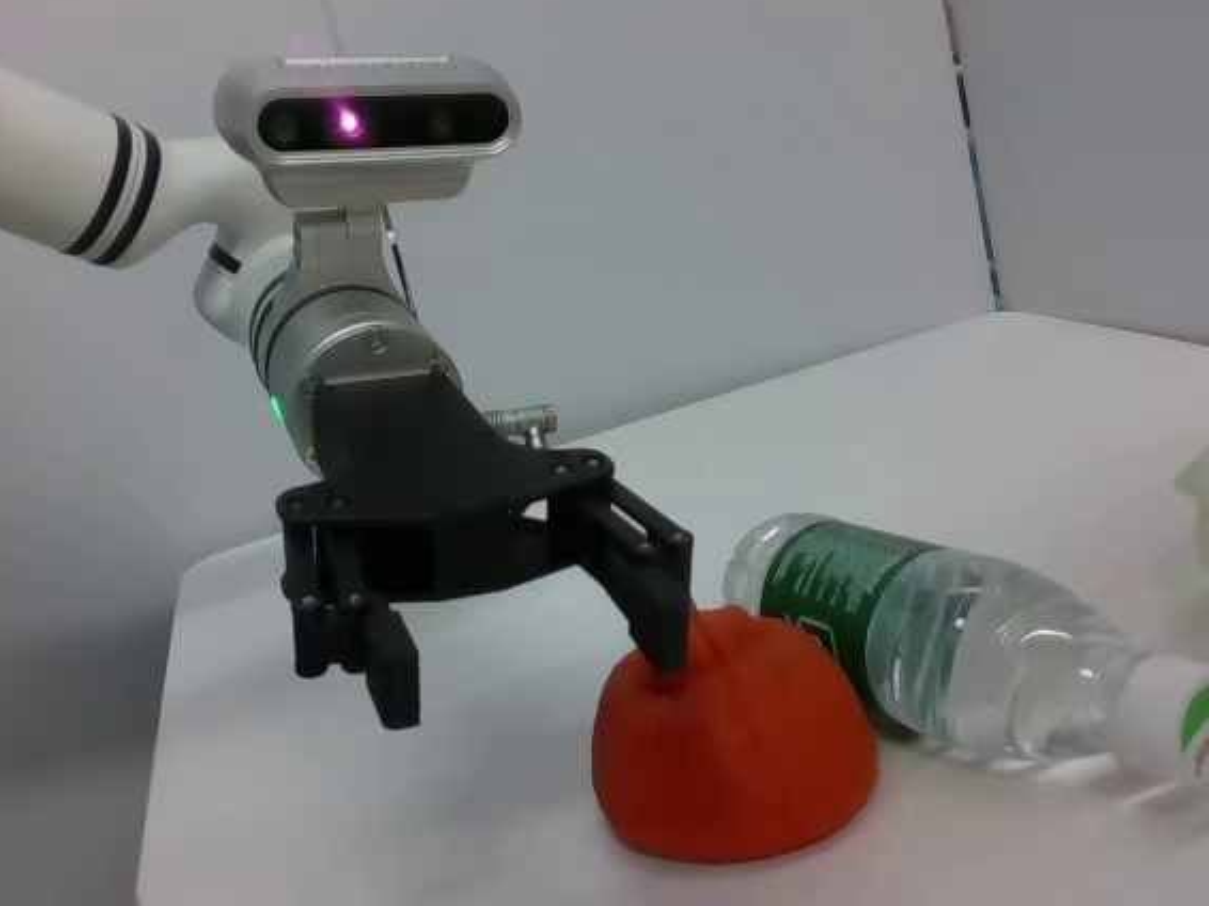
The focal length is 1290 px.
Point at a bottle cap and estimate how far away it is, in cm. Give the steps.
Position in the image: (1163, 701)
Edge pixels: (1160, 654), (1160, 778)
Span in the image = 778 − 654 = 124 px
Actual span ≈ 3.2 cm
Distance = focal length × actual span / span in the image = 1290 × 3.2 / 124 = 33.3 cm
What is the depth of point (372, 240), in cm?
45.7
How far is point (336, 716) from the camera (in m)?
0.55
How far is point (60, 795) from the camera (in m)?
0.85
